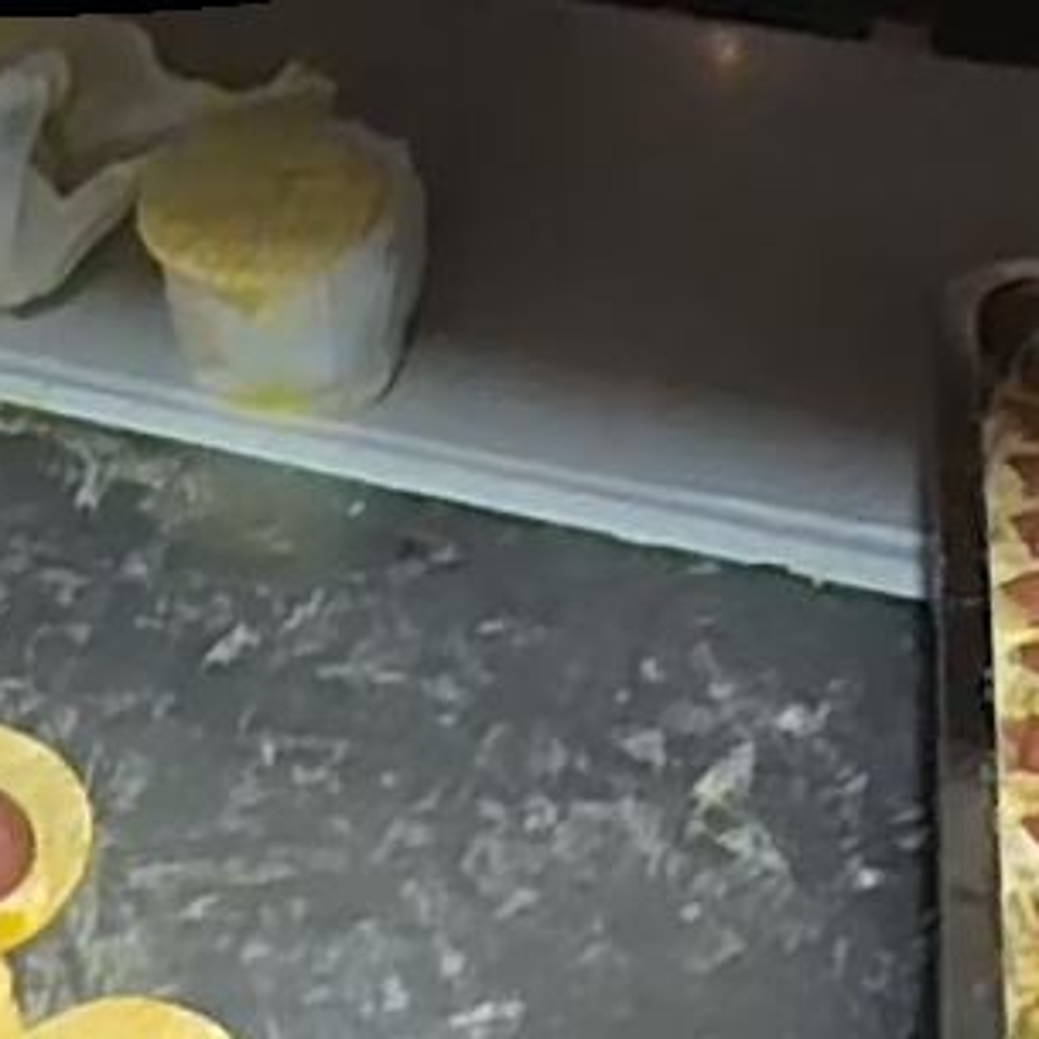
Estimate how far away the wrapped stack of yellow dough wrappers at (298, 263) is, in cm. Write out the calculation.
Endpoints: (279, 110), (279, 414)
True span: about 10.9 cm
Apparent span = 414 - 110 = 304 px
Focal length: about 1930 px
Distance = focal length * true span / apparent span = 1930 * 10.9 / 304 = 69.2 cm
